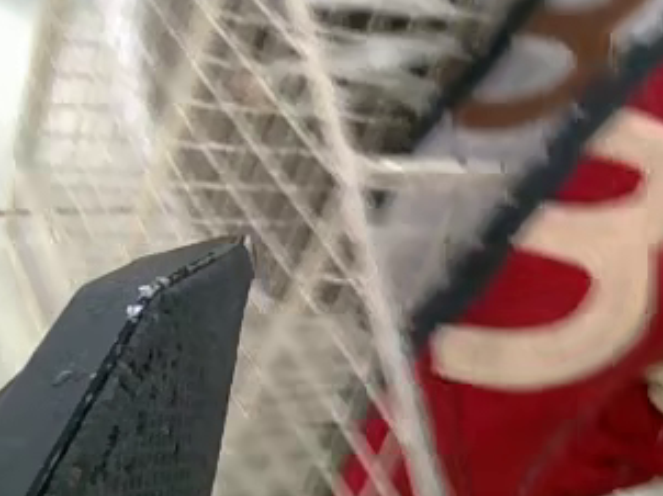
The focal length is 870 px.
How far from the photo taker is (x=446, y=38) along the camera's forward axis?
0.814 ft

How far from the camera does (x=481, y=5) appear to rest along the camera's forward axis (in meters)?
0.245

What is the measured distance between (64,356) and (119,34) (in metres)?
0.176

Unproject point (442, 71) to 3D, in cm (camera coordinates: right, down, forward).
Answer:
(3.3, -5.2, 25.1)

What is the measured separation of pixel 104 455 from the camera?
0.225 feet

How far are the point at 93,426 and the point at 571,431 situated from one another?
11.7cm

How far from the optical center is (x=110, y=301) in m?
0.078

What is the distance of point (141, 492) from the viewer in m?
0.074

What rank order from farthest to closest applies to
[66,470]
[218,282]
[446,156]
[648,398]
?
[446,156]
[648,398]
[218,282]
[66,470]

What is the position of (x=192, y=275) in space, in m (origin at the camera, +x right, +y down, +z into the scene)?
(-0.013, 0.002, 0.086)

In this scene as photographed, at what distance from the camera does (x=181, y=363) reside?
8.3 cm

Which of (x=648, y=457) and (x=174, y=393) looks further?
(x=648, y=457)

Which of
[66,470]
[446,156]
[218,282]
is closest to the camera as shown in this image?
[66,470]

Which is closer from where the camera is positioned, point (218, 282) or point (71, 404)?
point (71, 404)

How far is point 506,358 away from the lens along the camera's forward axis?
0.535 ft

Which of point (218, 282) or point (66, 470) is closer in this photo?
point (66, 470)

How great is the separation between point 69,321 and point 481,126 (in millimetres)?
167

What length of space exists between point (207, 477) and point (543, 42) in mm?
171

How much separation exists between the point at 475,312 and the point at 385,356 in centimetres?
2.5

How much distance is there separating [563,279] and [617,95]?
0.130ft

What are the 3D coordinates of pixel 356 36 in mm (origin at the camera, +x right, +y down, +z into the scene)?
(7, -57, 232)

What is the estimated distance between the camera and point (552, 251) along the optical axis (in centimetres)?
16.2

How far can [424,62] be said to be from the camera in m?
0.247
